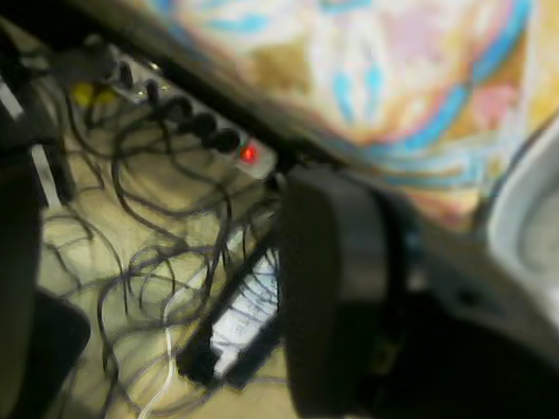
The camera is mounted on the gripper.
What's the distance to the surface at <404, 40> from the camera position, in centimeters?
The depth is 15 centimeters.

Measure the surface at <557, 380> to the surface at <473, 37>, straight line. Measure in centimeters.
approx 10 centimeters

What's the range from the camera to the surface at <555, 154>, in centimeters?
Around 17 centimeters.

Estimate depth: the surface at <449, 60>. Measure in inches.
The depth is 6 inches.

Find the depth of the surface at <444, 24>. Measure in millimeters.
I'd say 148 millimeters.

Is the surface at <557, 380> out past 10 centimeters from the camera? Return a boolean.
False

